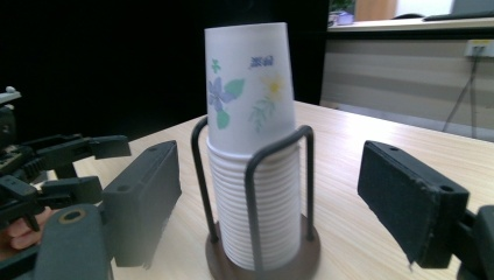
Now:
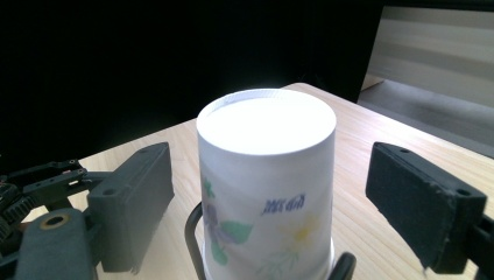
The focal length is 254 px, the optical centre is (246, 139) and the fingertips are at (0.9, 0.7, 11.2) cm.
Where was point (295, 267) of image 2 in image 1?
[273, 115]
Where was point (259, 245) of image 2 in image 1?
[249, 95]
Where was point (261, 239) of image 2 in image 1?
[250, 90]
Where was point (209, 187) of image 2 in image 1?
[215, 63]
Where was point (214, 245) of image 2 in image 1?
[220, 112]
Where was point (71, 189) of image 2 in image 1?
[78, 155]
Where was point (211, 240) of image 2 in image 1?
[217, 113]
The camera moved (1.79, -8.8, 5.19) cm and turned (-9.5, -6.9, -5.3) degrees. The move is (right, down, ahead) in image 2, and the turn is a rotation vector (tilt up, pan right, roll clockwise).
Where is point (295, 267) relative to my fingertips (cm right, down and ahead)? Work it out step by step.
Match in image 1: (273, 115)
Lens distortion: small
With the camera's turn undone = (273, 115) rotated by (9.5, 6.9, 5.3) degrees = (310, 75)
Parallax in y = 75 - 267 = -192 px
Pixels from centre = 75 - 139 = -64 px
Depth = (focal length * move down - pixels from centre * move ahead) / parallax = (254 * (-8.8) - (-64) * 5.19) / (-192) = (-2235.2 - (-332.16)) / (-192) = -1903.04 / (-192) = 9.9 cm
Right of the camera = (x - centre x) * depth / focal length = (295 - 246) * 9.9 / 254 = 1.9 cm
Down from the camera = (y - centre y) * depth / focal length = (267 - 139) * 9.9 / 254 = 5.0 cm
Offset = (right, down, depth) - fingertips = (1.9, 5.0, 9.9) - (0.9, 0.7, 11.2) = (1.0, 4.3, -1.3) cm
Between the fingers? no
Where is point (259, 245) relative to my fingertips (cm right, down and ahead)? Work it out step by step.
Match in image 1: (249, 95)
Lens distortion: small
With the camera's turn undone = (249, 95) rotated by (9.5, 6.9, 5.3) degrees = (287, 51)
Parallax in y = 51 - 245 = -194 px
Pixels from centre = 51 - 139 = -88 px
Depth = (focal length * move down - pixels from centre * move ahead) / parallax = (254 * (-8.8) - (-88) * 5.19) / (-194) = (-2235.2 - (-456.72)) / (-194) = -1778.48 / (-194) = 9.2 cm
Right of the camera = (x - centre x) * depth / focal length = (259 - 246) * 9.2 / 254 = 0.5 cm
Down from the camera = (y - centre y) * depth / focal length = (245 - 139) * 9.2 / 254 = 3.8 cm
Offset = (right, down, depth) - fingertips = (0.5, 3.8, 9.2) - (0.9, 0.7, 11.2) = (-0.4, 3.1, -2.0) cm
Between the fingers? no
